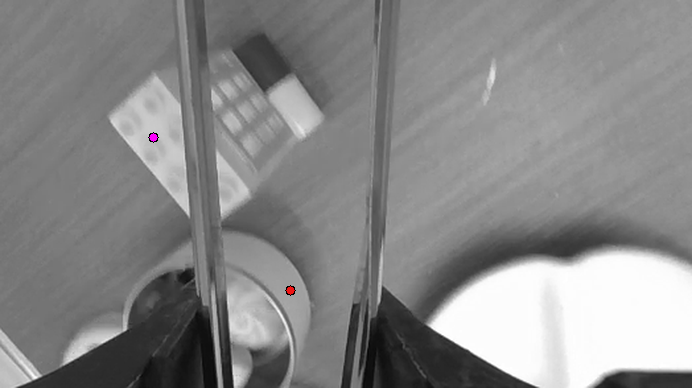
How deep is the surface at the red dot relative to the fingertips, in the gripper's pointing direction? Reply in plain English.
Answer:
The surface at the red dot: 12 centimetres.
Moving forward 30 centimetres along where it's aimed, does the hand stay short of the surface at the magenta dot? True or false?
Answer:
false
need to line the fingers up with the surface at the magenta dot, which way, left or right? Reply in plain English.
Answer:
Left, that's it.
